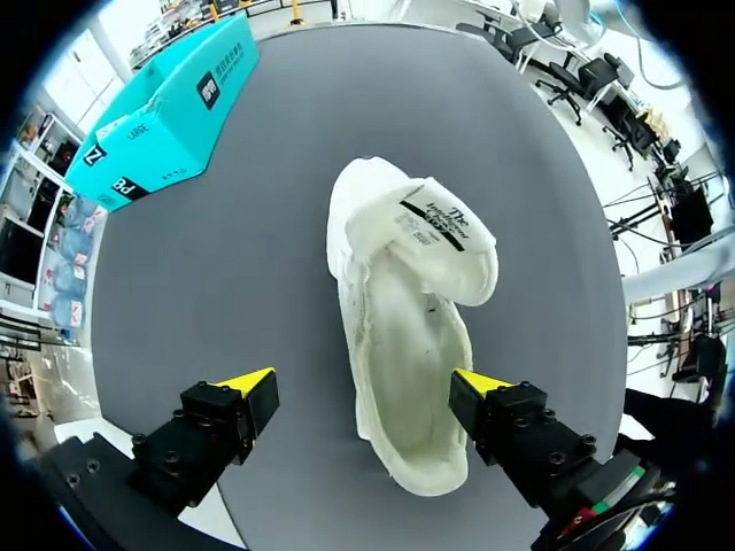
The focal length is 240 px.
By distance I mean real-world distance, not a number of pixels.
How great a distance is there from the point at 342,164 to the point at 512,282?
9.73 inches

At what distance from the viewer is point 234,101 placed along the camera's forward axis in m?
0.308

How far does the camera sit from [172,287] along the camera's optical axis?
0.238 m

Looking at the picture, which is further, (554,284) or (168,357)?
(554,284)

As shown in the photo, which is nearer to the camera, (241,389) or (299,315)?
(241,389)

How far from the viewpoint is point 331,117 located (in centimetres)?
29.3

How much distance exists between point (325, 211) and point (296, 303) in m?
0.105

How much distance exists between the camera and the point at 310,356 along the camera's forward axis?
0.742 feet

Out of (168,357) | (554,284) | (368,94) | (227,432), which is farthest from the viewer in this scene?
(368,94)

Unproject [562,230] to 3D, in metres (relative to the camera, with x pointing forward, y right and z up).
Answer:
(0.261, 0.287, 0.075)

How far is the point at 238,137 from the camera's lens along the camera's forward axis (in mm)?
288

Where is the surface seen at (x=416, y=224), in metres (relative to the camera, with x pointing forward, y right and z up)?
(0.093, 0.020, 0.023)

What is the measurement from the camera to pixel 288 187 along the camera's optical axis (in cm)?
26.5

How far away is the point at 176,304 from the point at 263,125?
28.5 cm

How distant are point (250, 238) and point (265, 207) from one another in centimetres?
4.1

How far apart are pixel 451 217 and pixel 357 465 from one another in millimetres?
250

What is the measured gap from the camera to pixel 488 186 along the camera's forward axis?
0.270 meters

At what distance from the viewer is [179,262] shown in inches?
9.65

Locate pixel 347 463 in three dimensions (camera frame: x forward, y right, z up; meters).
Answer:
(0.202, -0.018, -0.190)

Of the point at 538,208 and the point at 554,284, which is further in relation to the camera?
the point at 538,208

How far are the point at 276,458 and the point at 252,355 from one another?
0.397 feet

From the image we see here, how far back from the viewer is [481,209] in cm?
26.2

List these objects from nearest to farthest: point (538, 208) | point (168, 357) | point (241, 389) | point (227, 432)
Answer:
1. point (227, 432)
2. point (241, 389)
3. point (168, 357)
4. point (538, 208)
